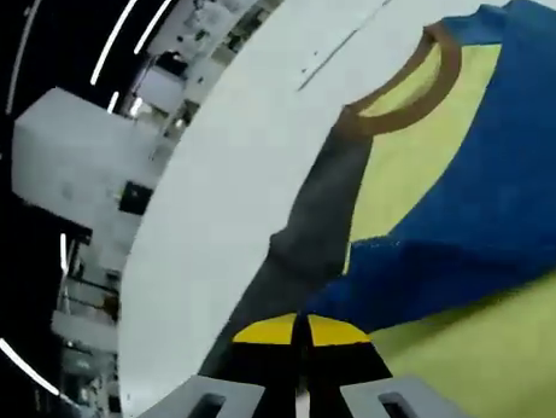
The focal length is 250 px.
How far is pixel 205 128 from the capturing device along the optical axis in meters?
0.68

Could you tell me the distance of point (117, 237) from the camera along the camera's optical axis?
2.81 m

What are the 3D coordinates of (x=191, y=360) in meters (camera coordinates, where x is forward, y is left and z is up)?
(0.332, 0.140, -0.234)

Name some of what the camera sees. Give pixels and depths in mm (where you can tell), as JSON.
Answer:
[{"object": "yellow template", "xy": [548, 361]}, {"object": "dark grey sleeve", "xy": [325, 216], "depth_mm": 207}, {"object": "brown collar", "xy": [403, 108], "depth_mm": 174}, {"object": "blue garment", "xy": [536, 156]}]

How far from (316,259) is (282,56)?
407 millimetres

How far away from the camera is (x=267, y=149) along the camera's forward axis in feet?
1.12

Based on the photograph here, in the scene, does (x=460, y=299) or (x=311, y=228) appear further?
(x=311, y=228)

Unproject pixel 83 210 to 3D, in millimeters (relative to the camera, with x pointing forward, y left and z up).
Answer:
(2447, 2362, -32)

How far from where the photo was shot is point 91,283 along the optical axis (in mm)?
5939

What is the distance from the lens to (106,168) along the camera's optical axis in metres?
2.23

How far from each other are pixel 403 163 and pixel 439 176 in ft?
0.10

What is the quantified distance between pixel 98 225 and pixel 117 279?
506.6 cm

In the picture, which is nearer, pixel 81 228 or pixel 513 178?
pixel 513 178

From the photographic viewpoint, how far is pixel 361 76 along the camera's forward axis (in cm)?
23.4

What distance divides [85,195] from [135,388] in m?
2.52

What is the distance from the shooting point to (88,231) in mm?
2656

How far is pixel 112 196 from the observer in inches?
96.13

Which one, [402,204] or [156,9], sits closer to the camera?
[402,204]
